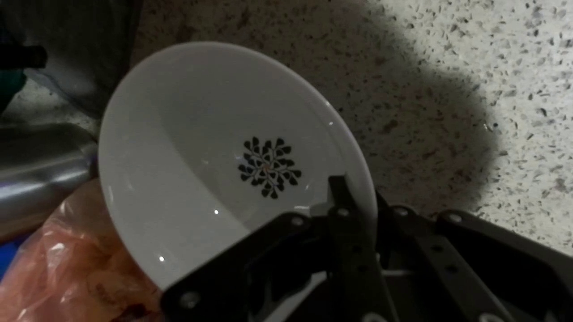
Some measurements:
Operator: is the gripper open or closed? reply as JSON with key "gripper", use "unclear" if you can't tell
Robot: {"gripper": "unclear"}
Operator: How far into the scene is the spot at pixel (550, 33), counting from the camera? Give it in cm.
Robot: 15.2 centimetres
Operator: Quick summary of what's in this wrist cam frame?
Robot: A black gripper is at a white bowl with a dark floral motif inside, over a speckled surface with an orange plastic bag and a shiny metal item on the left.
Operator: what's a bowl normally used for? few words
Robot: Holding or serving food
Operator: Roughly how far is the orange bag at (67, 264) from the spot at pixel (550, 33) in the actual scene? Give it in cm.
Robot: 29.7 centimetres
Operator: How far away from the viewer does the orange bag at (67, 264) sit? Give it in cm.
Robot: 21.1 centimetres
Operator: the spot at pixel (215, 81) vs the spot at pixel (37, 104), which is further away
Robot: the spot at pixel (37, 104)
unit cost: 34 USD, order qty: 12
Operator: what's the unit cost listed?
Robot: The unit cost is 34 USD.
